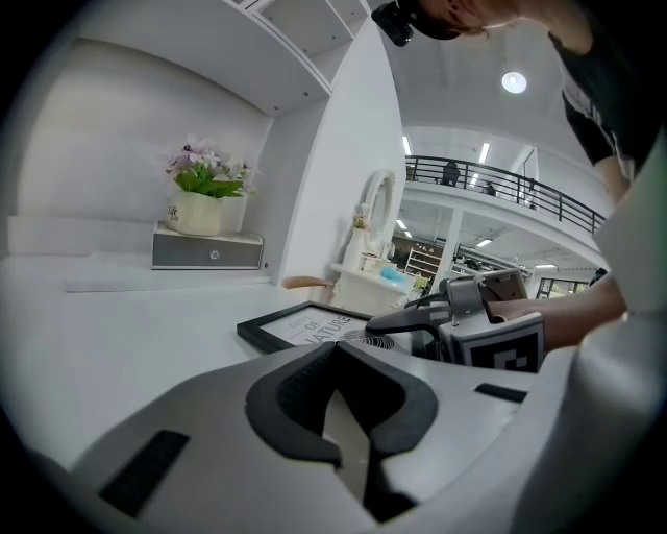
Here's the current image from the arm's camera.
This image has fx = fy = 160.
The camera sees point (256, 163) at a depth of 42.2 cm.
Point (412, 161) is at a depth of 338.4 cm.
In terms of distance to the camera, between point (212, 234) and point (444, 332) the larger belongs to point (212, 234).
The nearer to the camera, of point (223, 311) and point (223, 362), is point (223, 362).
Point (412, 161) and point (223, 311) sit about 482.5 cm from each other.
